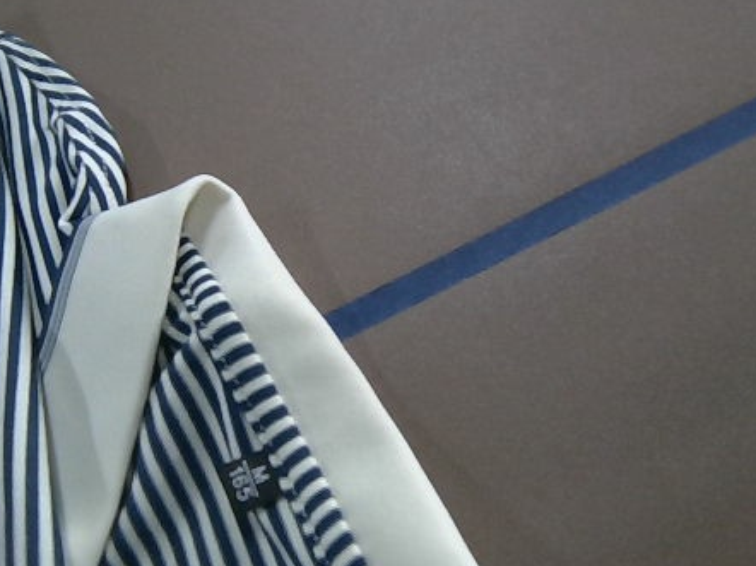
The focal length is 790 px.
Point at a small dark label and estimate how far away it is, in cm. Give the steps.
Location: (248, 477)
Edges: (242, 457), (258, 506)
Size in the image = sqrt((258 - 242)**2 + (506 - 457)**2) = 52 px
True size ~ 1.3 cm
Depth = focal length * true size / size in the image = 790 * 1.3 / 52 = 19.8 cm
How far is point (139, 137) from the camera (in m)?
0.268
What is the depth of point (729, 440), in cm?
18.5
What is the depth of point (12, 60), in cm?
27.0
